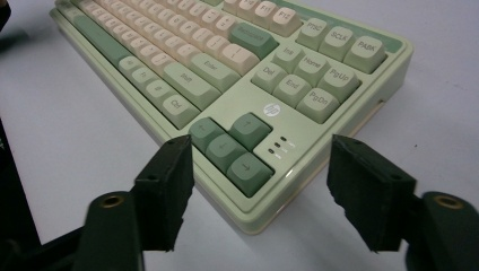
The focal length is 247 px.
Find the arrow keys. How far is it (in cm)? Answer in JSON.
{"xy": [231, 152], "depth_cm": 13.1}
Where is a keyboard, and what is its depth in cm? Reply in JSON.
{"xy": [317, 140], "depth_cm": 13.2}
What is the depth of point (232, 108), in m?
0.16
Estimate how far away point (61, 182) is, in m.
0.17
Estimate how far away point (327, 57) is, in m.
0.16
